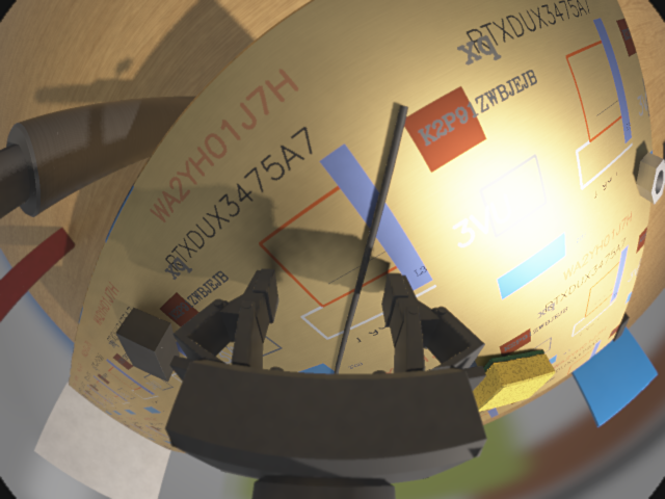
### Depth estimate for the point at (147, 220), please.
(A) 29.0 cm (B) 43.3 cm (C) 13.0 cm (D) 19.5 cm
C

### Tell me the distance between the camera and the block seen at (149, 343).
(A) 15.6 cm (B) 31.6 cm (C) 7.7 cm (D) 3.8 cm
A

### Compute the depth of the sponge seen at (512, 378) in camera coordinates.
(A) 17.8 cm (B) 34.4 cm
A

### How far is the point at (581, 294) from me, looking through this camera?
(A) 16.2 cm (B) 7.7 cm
A

